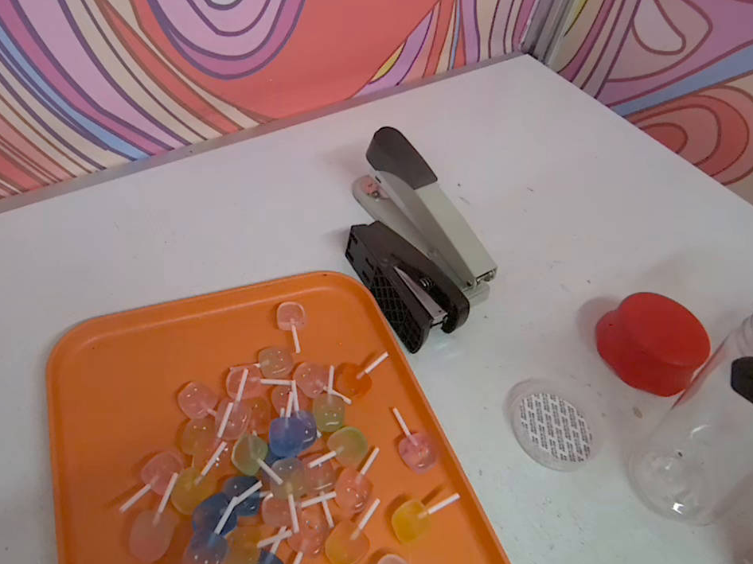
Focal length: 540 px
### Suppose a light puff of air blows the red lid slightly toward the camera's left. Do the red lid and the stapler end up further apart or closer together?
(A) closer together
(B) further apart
(A)

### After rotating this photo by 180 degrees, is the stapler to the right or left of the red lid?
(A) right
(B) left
(A)

